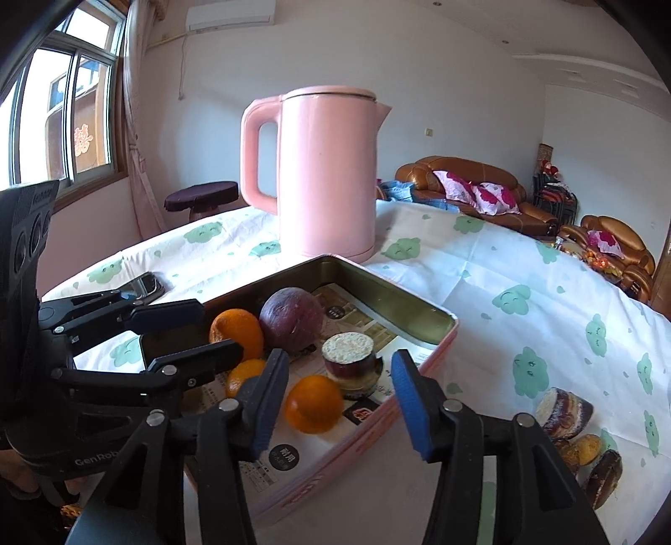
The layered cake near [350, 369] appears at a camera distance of 15.6cm.
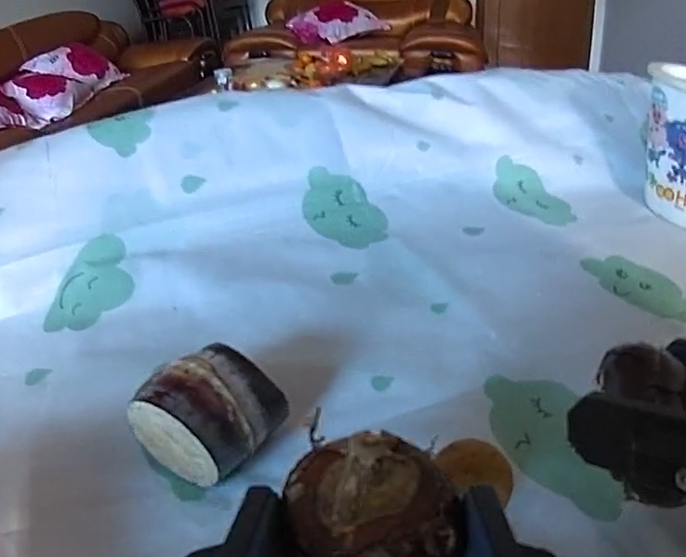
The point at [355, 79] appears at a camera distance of 202.6cm.
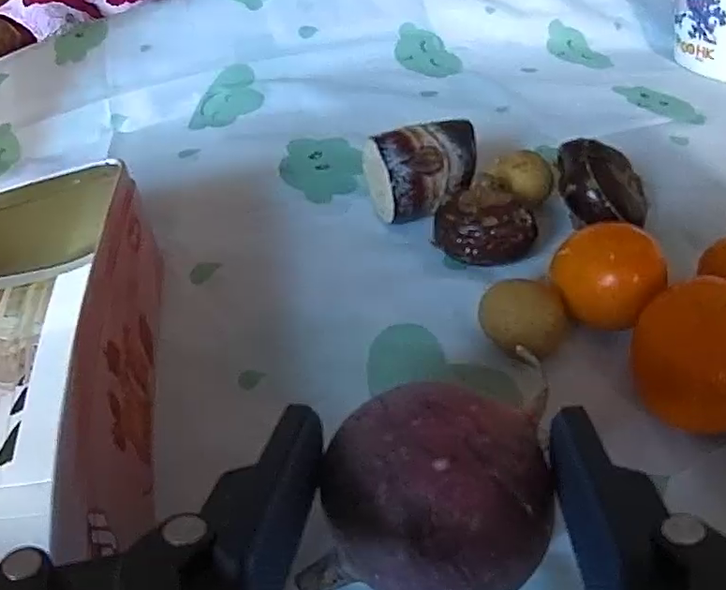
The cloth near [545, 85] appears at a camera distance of 34.3cm.
